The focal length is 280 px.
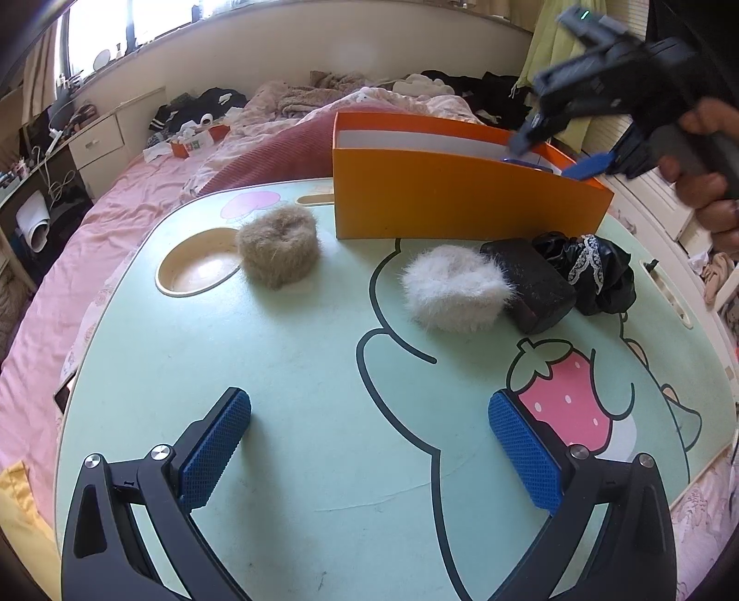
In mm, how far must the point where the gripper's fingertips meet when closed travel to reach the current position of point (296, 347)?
38

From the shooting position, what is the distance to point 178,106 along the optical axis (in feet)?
2.730

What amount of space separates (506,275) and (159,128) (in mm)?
1475

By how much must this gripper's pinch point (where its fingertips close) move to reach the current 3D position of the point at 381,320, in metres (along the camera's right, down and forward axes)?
(0.007, -0.029, 0.017)

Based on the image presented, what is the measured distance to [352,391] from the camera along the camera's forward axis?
4.72 inches

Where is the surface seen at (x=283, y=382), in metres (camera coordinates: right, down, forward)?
(-0.038, 0.033, 0.121)

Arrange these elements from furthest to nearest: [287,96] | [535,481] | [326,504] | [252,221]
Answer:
[287,96] → [252,221] → [326,504] → [535,481]

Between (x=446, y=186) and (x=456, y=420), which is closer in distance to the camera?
(x=456, y=420)

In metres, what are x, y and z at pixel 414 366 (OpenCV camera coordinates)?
(0.021, 0.026, 0.129)

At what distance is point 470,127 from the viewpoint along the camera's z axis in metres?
0.235

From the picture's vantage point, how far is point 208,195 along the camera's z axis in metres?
0.250

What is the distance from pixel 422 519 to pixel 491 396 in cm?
5.8

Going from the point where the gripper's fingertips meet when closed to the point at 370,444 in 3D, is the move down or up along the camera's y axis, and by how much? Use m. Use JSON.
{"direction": "down", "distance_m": 0.019}

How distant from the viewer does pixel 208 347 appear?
13.0cm

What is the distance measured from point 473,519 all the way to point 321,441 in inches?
2.73

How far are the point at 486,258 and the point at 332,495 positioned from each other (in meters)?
0.138

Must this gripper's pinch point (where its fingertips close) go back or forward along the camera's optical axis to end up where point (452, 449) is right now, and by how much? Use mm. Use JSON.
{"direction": "back", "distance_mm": 28}

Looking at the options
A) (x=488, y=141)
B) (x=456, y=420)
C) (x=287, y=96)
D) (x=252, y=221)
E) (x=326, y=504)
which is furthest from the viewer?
(x=287, y=96)

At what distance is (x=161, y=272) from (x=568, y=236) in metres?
0.327

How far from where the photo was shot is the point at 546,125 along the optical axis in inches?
4.98

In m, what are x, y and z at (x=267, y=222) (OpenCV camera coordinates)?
(-0.058, -0.050, 0.151)

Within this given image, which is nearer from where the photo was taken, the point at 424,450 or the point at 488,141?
the point at 424,450

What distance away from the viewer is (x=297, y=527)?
7.9 centimetres

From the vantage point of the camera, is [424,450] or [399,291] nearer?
[424,450]

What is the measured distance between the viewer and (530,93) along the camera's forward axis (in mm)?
776

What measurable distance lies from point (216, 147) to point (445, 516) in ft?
3.569

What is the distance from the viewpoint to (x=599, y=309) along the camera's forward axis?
0.149m
